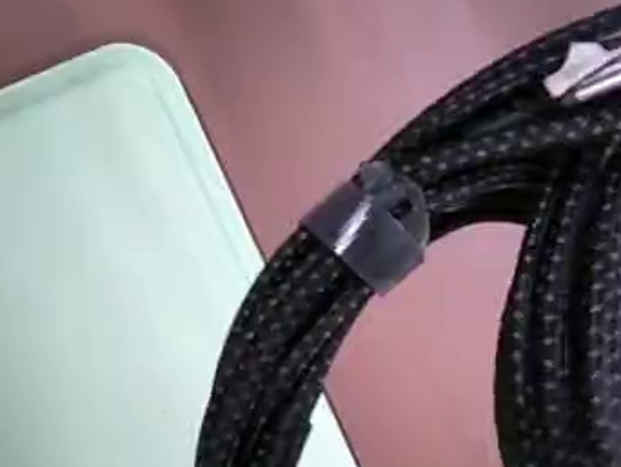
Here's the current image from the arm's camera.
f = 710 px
1. Which one is more distant from the lens: the coils seen at (302, 318) or the point at (78, 164)?
Options: the coils seen at (302, 318) | the point at (78, 164)
the point at (78, 164)
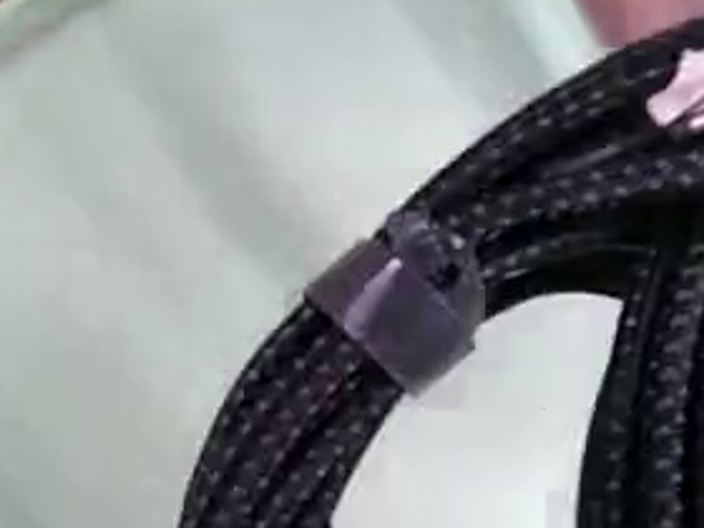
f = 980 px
2. Which one is more distant from the lens: the point at (579, 38) or the point at (255, 478)?
Options: the point at (579, 38) | the point at (255, 478)
the point at (579, 38)
